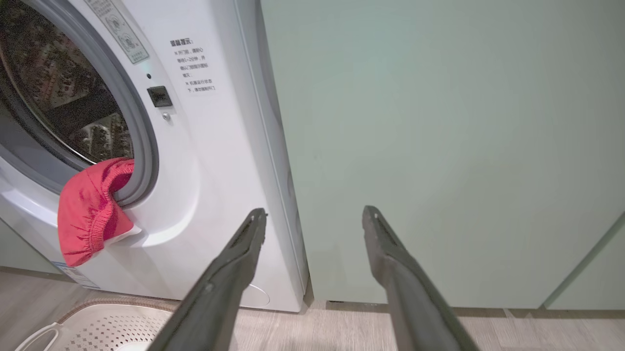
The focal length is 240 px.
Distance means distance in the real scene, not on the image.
Operator: How far apart, point to point, are pixel (150, 241) and pixel (576, 176)?
Robot: around 62.5 cm
Operator: How much further away from here is pixel (576, 176) than pixel (449, 60)?
Robot: around 5.2 cm
Operator: I'm trying to figure out if pixel (523, 268) or pixel (150, 241) is closer to the camera. Which?
Robot: pixel (523, 268)
